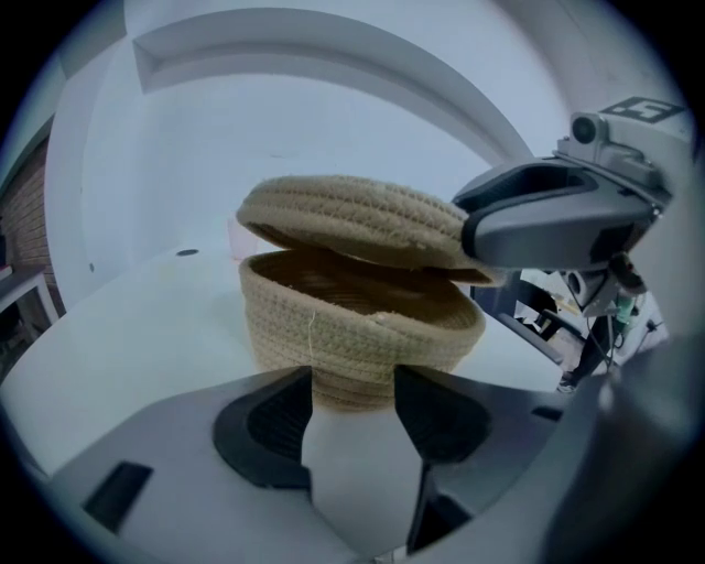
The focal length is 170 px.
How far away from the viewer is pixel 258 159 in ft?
1.23

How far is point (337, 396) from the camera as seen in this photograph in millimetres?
95

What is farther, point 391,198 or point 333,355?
point 333,355

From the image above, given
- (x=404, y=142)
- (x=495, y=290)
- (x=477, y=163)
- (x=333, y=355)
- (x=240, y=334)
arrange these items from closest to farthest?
(x=333, y=355) < (x=240, y=334) < (x=404, y=142) < (x=477, y=163) < (x=495, y=290)

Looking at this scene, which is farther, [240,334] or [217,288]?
[217,288]

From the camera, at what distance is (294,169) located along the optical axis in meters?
0.42

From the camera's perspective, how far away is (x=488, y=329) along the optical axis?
24.1cm

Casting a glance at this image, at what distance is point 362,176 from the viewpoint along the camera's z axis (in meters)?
0.49

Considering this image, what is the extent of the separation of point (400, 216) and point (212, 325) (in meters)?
0.22

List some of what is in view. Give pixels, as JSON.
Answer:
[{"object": "round woven rope box", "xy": [353, 332]}]

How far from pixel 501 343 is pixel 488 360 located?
7.4 cm

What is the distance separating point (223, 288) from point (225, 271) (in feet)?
0.26

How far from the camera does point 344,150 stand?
43.6 centimetres

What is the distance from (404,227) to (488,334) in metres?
0.29

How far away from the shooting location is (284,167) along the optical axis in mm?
411

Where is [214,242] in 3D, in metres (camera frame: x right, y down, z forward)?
(-0.445, -0.123, 0.428)

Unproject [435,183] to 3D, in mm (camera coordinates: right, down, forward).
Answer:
(321, -391, 565)

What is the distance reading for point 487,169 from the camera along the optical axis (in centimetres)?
60.2
